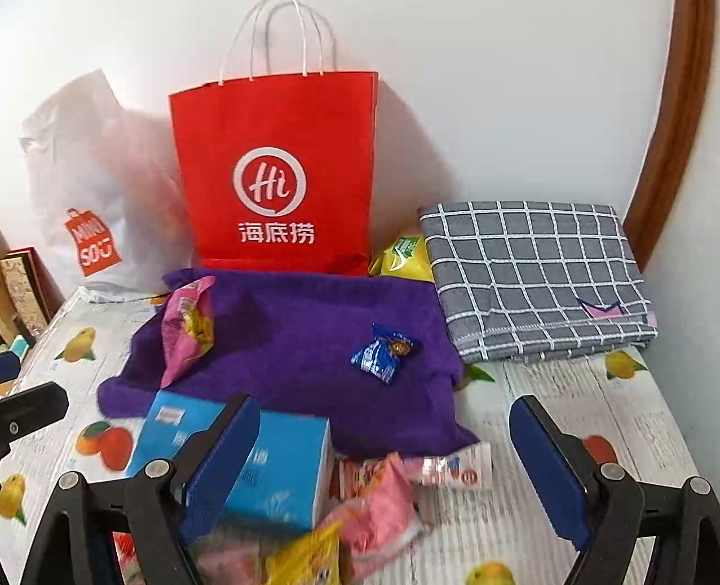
Of the two, the spot at pixel (x=314, y=10) and the spot at pixel (x=378, y=131), the farther is the spot at pixel (x=378, y=131).
Measured point to point, the spot at pixel (x=612, y=226) and the spot at pixel (x=314, y=10) are 532 millimetres apart.
Measured point to point, the spot at pixel (x=378, y=131) and the spot at pixel (x=529, y=145) are 217 millimetres apart.
The range from the camera to the spot at pixel (x=393, y=173) is 467 millimetres.
The z-distance from the camera to the spot at pixel (x=612, y=226) is 442 millimetres.
Along the camera's viewing axis, the spot at pixel (x=682, y=325) is 379 millimetres out.
The z-distance from the camera to the spot at pixel (x=529, y=145) is 426 millimetres.
